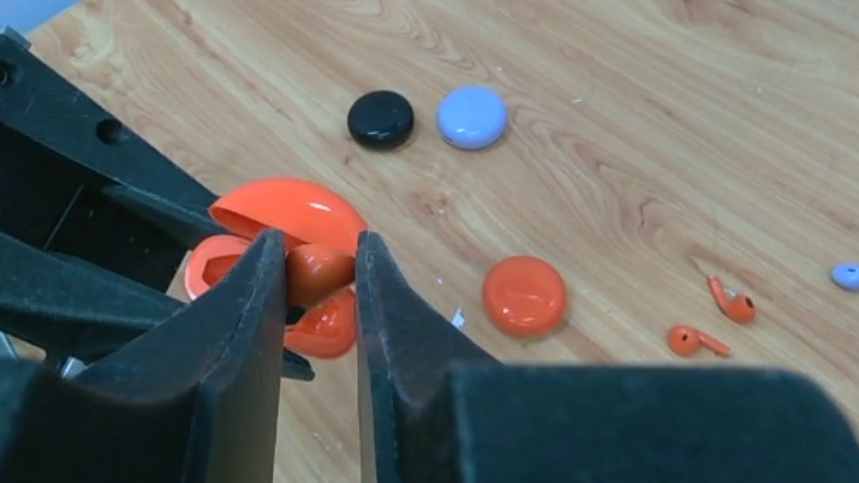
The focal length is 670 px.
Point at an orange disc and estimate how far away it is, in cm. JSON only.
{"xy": [521, 287], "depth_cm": 39.4}
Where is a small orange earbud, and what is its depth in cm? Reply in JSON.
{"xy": [686, 339], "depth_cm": 37.2}
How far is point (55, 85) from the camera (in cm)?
19.1
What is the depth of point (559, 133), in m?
0.477
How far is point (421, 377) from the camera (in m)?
0.073
